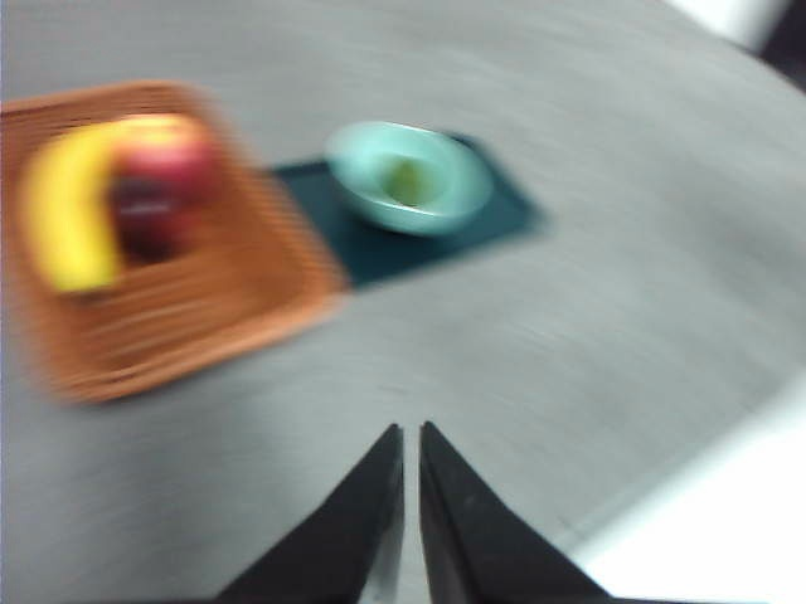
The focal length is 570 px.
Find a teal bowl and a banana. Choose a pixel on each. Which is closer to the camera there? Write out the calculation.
Teal bowl: at (362, 150), depth ≈ 53.4 cm
Banana: at (68, 227), depth ≈ 41.1 cm
Compare the depths: 41.1 < 53.4
Closer: banana
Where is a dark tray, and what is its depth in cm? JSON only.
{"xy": [373, 254], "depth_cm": 51.7}
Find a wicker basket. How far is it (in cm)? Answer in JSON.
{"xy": [258, 277], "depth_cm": 46.8}
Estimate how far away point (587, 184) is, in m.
0.653
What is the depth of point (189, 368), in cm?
35.5
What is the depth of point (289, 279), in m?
0.445
